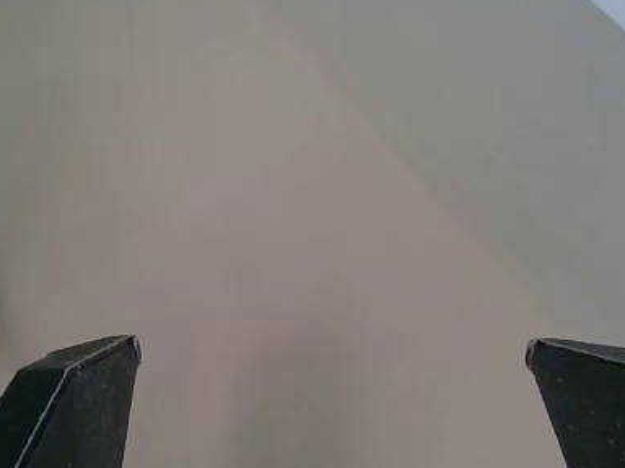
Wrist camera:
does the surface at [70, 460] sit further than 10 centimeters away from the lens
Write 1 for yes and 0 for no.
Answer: 0
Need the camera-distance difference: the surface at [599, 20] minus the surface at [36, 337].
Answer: ~37.1 centimeters.
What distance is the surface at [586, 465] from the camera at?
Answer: ~8.6 centimeters.
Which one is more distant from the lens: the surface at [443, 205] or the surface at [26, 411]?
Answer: The surface at [443, 205].
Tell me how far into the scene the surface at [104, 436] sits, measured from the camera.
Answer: ~8.4 centimeters.
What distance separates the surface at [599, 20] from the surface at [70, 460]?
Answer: ~64.5 centimeters.
